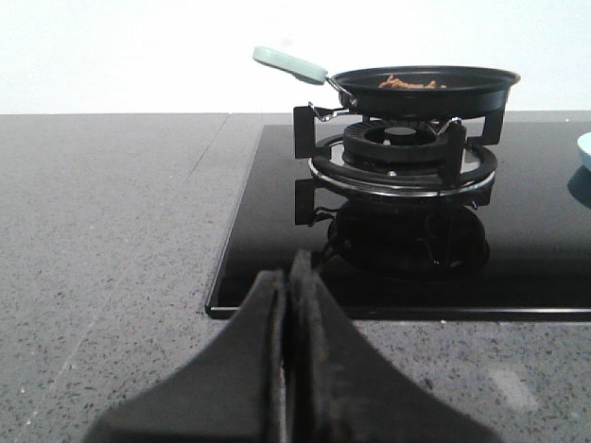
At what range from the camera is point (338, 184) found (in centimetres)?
40.6

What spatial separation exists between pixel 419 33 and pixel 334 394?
0.68 m

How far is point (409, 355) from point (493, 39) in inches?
23.19

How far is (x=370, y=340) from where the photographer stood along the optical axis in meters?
0.23

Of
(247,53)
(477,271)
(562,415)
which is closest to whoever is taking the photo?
(562,415)

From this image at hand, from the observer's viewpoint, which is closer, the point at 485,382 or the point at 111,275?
the point at 485,382

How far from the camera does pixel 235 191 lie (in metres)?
0.42

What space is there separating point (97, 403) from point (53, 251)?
0.16 meters

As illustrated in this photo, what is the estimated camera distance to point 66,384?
0.686 feet

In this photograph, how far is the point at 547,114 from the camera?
674 millimetres

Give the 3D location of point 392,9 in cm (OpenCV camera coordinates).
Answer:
(13.7, -29.7, 64.2)

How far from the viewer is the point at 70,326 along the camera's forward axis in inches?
9.69

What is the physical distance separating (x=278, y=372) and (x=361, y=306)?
7.01 inches

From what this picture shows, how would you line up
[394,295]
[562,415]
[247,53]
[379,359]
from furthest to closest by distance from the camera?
[247,53] > [394,295] > [562,415] > [379,359]

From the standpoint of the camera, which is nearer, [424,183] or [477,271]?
[477,271]

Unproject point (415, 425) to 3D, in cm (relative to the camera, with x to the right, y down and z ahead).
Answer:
(1.4, 2.5, 5.8)

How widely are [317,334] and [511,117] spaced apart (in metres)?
0.68

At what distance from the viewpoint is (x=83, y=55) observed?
0.67 meters

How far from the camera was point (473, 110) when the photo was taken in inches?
14.23

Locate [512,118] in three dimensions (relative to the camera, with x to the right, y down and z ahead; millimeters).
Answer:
(309, -147, 659)

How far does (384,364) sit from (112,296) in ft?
0.74

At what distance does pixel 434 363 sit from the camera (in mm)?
217
